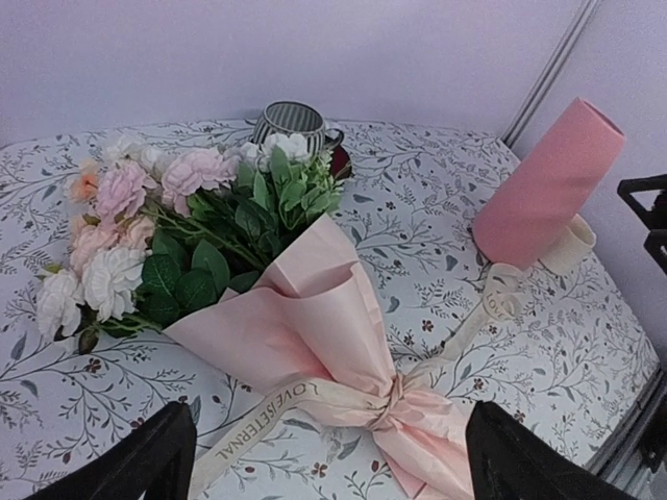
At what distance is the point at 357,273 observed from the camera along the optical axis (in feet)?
1.027

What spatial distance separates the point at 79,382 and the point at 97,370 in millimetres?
22

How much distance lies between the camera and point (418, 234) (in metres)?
0.509

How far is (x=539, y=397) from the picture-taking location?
381 millimetres

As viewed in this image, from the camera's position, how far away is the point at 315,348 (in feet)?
0.906

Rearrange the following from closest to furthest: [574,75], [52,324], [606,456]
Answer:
[52,324]
[606,456]
[574,75]

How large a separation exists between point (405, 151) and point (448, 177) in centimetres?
9.5

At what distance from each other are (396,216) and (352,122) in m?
0.249

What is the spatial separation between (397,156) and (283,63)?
262 millimetres

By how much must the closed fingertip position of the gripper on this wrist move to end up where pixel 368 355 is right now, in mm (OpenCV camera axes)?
(29, 32, 167)

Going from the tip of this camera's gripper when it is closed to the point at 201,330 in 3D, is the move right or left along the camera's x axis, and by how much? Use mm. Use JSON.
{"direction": "left", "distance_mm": 110}

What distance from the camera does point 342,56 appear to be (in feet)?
1.791

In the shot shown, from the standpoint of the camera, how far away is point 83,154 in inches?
16.94

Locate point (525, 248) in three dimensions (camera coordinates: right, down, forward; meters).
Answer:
(0.284, 0.005, 0.463)

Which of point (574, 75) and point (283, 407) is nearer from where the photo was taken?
point (283, 407)

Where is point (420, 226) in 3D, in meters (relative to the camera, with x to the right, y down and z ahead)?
(0.135, -0.028, 0.521)

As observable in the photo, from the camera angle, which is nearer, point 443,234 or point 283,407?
point 283,407

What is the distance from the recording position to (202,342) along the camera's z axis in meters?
0.285

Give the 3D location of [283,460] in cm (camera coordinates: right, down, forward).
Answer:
(-4.1, 19.2, 27.4)

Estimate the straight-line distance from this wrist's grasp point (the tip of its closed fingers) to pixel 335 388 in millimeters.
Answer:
177

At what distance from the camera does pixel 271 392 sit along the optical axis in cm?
27.2

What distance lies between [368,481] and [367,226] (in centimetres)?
32.4

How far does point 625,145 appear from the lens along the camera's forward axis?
58.5cm

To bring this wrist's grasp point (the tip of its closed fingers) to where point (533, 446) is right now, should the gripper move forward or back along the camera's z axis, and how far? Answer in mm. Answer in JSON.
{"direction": "back", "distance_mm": 30}

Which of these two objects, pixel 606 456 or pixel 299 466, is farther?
pixel 606 456

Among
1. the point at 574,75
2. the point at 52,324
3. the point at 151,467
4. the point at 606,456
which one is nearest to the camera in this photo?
the point at 151,467

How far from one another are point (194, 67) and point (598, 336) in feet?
2.626
